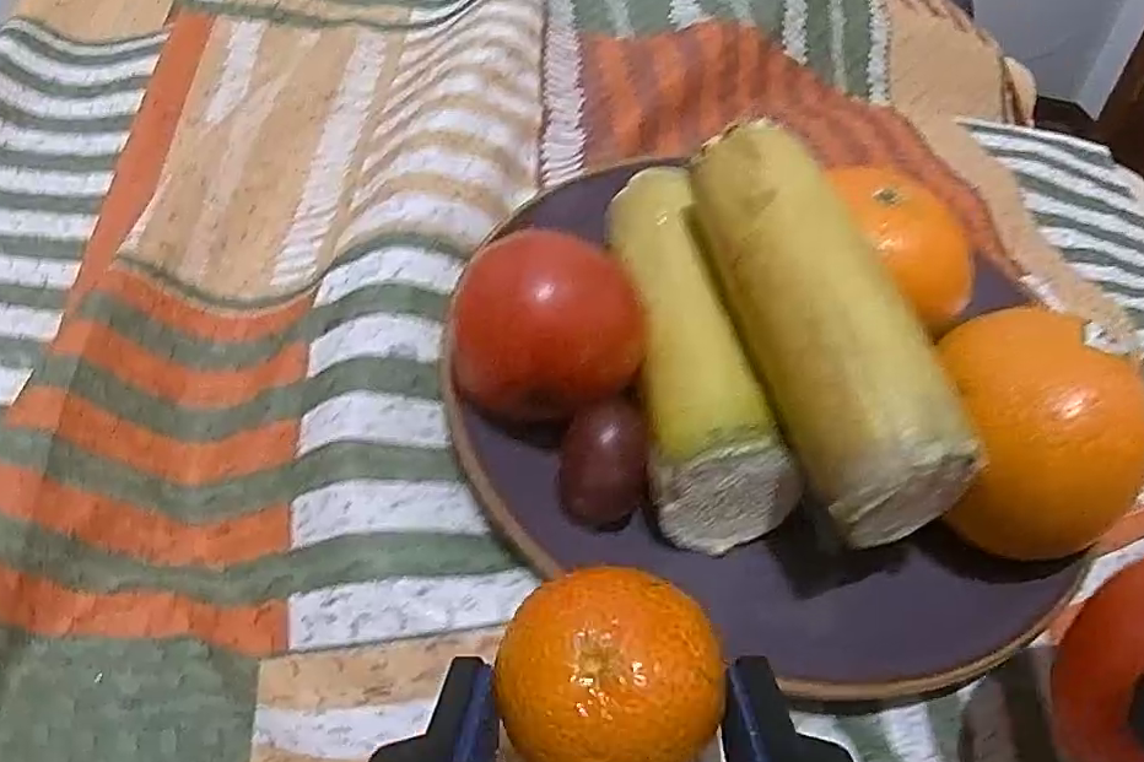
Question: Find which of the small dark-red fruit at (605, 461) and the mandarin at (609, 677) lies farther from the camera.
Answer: small dark-red fruit

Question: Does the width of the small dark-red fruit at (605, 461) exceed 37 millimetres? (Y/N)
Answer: N

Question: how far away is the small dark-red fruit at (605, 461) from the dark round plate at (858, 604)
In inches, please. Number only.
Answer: 3

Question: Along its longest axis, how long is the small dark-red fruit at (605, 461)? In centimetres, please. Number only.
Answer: 3

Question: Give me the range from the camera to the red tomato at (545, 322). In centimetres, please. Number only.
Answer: 16

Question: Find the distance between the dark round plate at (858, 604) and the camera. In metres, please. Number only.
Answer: 0.17

